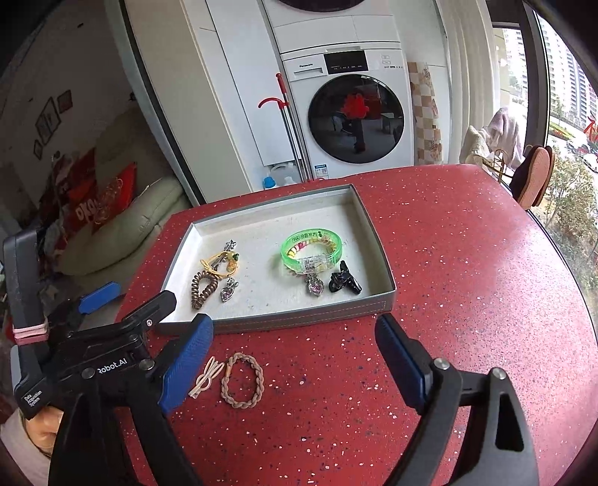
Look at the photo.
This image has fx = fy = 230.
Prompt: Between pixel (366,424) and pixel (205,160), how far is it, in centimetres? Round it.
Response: About 105 cm, straight-line.

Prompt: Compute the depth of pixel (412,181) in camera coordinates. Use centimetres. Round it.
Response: That's 37 cm.

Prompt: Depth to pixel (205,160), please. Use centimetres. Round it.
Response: Estimated at 91 cm.

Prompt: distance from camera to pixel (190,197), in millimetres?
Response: Looks like 1089 mm.

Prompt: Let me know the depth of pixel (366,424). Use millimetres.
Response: Around 149 mm.

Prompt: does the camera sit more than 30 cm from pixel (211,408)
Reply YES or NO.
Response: NO

